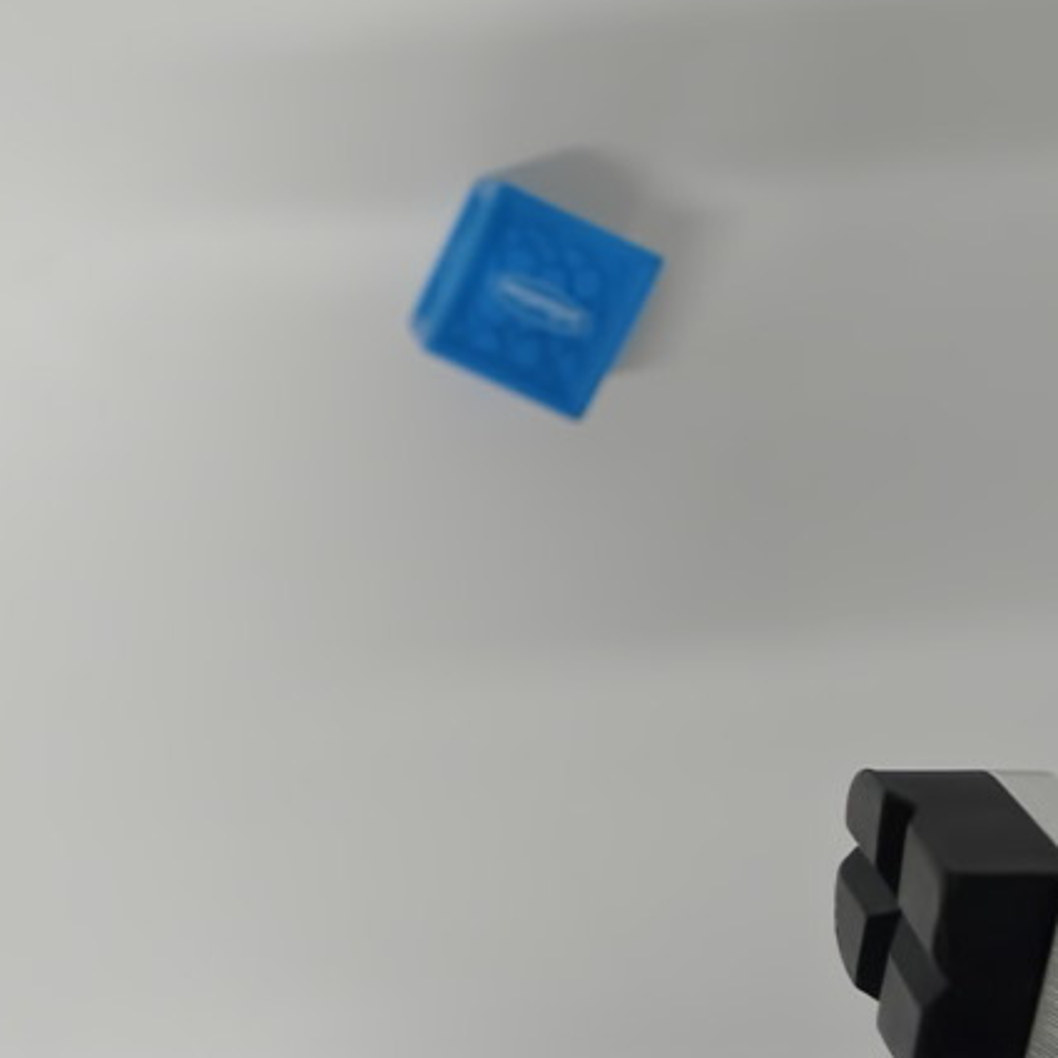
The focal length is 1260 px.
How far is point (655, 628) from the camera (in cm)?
44.7
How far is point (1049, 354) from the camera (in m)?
0.429
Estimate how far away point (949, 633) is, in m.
0.452
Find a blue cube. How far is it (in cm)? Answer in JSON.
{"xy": [536, 292], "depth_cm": 37.0}
